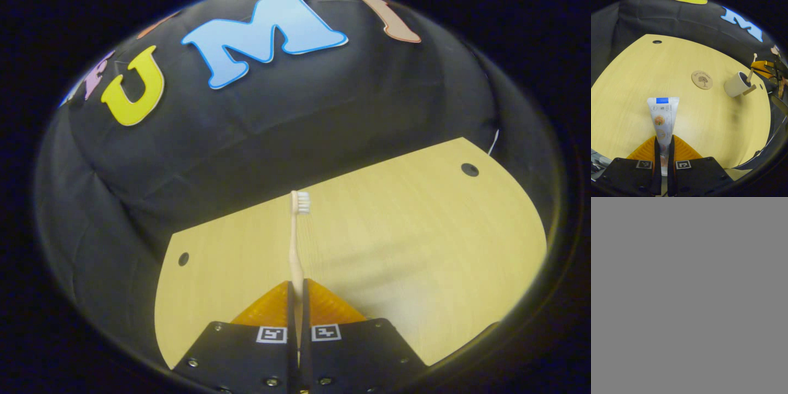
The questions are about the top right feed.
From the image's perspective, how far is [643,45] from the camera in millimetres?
330

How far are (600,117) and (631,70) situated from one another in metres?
0.219

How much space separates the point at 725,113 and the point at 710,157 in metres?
0.273

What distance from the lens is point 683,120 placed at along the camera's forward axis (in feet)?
0.822

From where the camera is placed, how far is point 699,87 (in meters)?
0.316

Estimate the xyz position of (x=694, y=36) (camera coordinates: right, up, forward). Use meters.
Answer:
(0.085, 0.522, 0.510)

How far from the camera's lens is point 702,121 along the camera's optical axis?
0.271m

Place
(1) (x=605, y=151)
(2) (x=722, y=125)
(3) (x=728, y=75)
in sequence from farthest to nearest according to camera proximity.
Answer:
(3) (x=728, y=75) → (2) (x=722, y=125) → (1) (x=605, y=151)

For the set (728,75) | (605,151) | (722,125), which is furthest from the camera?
(728,75)

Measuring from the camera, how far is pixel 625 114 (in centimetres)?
19.1

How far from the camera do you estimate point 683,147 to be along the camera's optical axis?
10.3 centimetres

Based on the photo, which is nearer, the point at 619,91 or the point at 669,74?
the point at 619,91

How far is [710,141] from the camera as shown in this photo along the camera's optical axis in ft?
0.831

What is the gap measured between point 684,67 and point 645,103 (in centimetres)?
21.6

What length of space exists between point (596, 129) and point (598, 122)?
2.8cm

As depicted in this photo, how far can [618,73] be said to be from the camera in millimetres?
230

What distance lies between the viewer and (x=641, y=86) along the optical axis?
0.797 ft

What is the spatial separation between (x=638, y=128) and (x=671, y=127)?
152 mm

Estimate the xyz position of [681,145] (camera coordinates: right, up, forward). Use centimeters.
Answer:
(-0.7, -7.4, 10.5)

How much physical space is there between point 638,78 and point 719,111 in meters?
0.311

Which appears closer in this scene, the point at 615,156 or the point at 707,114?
the point at 615,156

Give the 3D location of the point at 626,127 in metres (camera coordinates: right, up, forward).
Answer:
(-0.163, -0.090, 0.177)

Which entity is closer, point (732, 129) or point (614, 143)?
point (614, 143)
